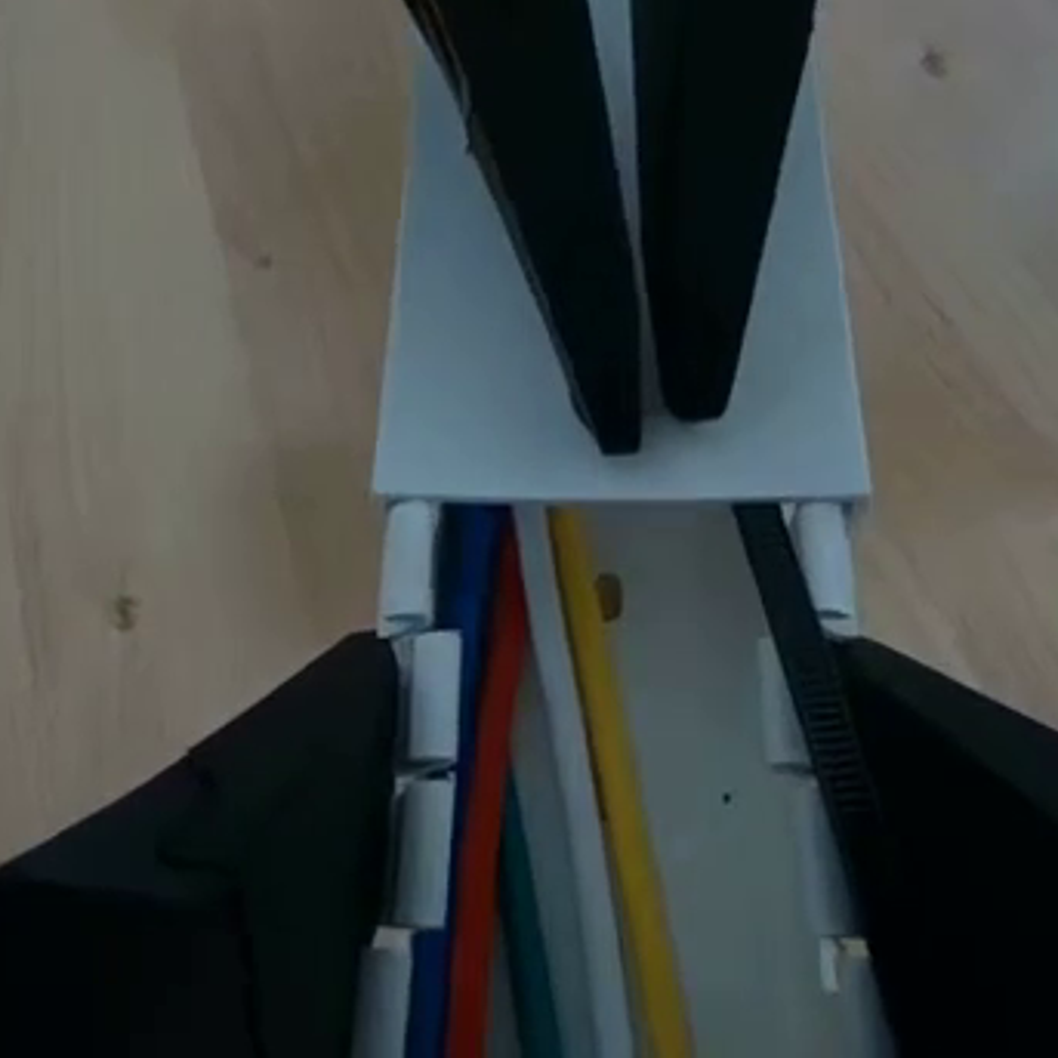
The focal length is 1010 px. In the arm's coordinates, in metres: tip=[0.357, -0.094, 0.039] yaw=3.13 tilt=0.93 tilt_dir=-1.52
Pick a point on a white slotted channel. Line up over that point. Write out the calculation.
White slotted channel: pixel (701, 643)
Where the gripper would land: (606, 749)
Error right in the image ~ 0.014 m
Error up in the image ~ 0.017 m
Image right, in the arm's axes = (cos(yaw), sin(yaw)) = (cos(3.13), sin(3.13)) = (-1.000, 0.012)
Image up, in the arm's axes = (-sin(yaw), cos(yaw)) = (-0.012, -1.000)
Move = error right * image right + error up * image up = 0.014 * (-1.000, 0.012) + 0.017 * (-0.012, -1.000) = (-0.014, -0.017) m
Goal = tip + move = (0.357, -0.094) + (-0.014, -0.017) = (0.343, -0.111) m
Length of the move = sqrt((-0.014)**2 + (-0.017)**2) = 0.022 m
Lined up before moving (within 0.02 m)? 0.022 >= 0.02, so no
